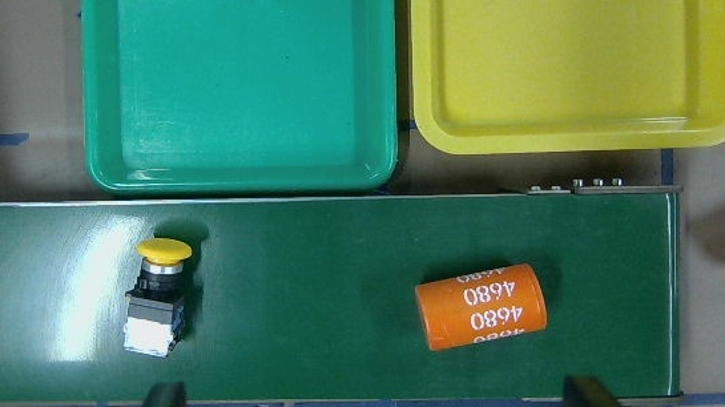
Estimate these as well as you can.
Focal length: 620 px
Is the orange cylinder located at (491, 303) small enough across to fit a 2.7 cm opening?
no
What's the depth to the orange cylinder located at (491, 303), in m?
about 0.433 m
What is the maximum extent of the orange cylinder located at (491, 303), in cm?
about 8.6 cm
